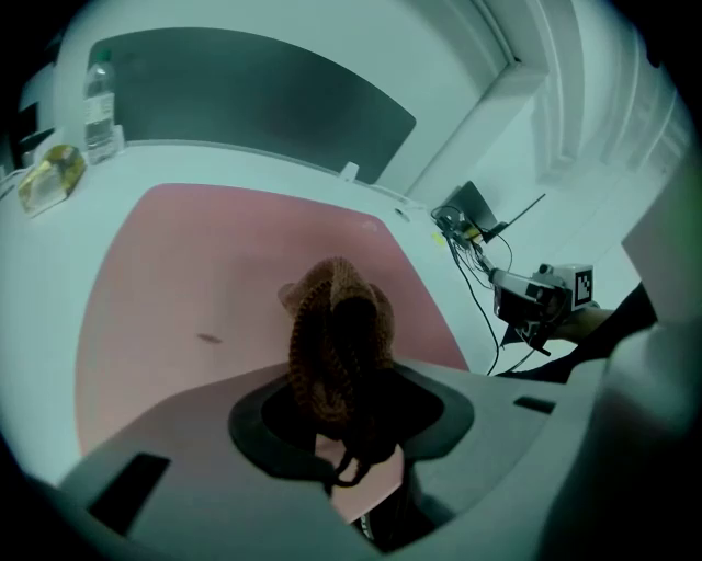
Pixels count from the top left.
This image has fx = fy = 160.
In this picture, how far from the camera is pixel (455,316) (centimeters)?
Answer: The range from the camera to pixel (455,316) is 30.1 centimeters.
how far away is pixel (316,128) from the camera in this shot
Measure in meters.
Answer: Pixel (316,128) has a depth from the camera of 0.294 meters.
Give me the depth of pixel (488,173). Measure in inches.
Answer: The camera sees pixel (488,173) at a depth of 24.0 inches.
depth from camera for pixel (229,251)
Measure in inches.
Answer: The depth of pixel (229,251) is 5.8 inches.
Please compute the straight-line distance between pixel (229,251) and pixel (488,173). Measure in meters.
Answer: A string stretched from pixel (229,251) to pixel (488,173) would measure 1.077 meters.
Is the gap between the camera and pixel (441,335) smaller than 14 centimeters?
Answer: No.
